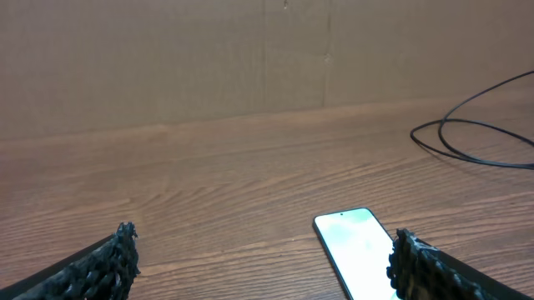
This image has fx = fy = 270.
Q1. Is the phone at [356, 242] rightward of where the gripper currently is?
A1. Yes.

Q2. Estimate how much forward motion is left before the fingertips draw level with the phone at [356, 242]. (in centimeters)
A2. Still 15.1 cm.

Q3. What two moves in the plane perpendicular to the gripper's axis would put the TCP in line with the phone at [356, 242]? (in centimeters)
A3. It's 9.8 cm right and 14.8 cm down.

